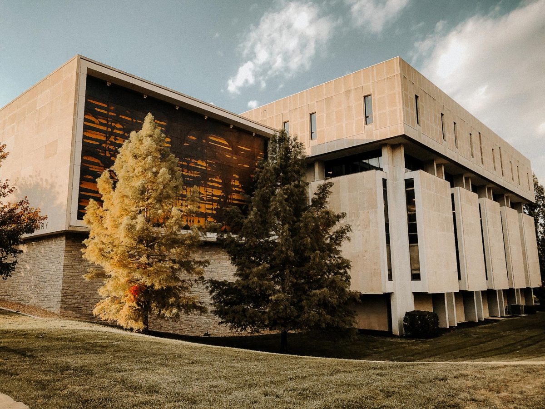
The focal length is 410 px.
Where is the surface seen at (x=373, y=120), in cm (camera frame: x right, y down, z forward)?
(644, -534, 2638)

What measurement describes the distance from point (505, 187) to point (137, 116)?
34844 millimetres

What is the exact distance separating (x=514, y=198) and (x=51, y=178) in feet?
149

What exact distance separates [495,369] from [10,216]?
17398mm

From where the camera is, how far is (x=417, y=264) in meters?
25.2

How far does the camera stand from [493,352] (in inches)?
770

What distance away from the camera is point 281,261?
56.1 feet

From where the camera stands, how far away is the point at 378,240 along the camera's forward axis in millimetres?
24797

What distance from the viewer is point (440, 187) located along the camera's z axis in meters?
27.8

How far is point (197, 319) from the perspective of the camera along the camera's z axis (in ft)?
72.8

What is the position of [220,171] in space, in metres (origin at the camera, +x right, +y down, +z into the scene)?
(-3.11, -1.99, 24.98)

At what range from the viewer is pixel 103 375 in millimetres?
7812

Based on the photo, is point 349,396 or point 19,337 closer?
point 349,396

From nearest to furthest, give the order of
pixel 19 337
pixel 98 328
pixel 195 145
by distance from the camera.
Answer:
pixel 19 337 < pixel 98 328 < pixel 195 145

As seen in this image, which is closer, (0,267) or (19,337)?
(19,337)

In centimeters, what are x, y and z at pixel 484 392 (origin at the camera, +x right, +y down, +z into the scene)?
(394, 350, 769)

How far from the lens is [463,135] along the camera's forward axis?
107 ft

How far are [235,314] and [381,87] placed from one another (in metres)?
17.5

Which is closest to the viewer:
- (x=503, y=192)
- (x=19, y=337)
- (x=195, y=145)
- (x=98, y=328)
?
(x=19, y=337)

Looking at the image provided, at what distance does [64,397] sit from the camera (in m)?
6.41

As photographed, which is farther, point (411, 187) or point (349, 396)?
point (411, 187)

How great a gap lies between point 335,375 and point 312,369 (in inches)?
29.8

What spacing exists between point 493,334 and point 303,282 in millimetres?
15576
